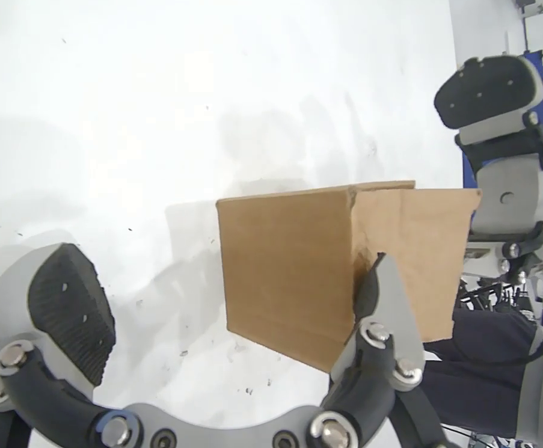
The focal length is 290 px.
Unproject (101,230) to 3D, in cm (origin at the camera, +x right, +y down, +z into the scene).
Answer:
(-7.4, 0.2, 11.5)

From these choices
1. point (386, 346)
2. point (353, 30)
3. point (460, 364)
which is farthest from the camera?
point (460, 364)

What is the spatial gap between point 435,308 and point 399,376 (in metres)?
0.083

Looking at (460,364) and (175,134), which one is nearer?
(175,134)

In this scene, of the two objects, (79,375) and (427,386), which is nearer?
(79,375)

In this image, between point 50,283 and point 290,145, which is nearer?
point 50,283

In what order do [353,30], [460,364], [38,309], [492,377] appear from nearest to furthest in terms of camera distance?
1. [38,309]
2. [353,30]
3. [492,377]
4. [460,364]

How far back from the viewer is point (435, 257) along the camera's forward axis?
0.145 m

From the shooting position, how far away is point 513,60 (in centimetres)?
18.6

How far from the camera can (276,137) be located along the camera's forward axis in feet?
0.673

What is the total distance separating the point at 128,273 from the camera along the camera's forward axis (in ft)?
0.409

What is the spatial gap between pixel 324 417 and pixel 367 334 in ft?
0.123

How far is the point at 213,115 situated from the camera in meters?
0.163

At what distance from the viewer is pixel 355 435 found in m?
0.057

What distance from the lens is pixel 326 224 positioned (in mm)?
124

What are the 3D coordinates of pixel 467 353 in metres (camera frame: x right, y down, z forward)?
(0.602, 0.397, 0.935)

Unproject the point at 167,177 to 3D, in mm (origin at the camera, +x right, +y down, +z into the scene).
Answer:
(-52, -24, 141)

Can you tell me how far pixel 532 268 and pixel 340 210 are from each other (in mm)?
177

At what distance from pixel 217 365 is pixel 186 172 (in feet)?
0.378

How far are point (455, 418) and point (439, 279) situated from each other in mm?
1014

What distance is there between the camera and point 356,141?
0.295 m

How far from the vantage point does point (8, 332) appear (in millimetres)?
61

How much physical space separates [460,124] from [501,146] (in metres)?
0.030
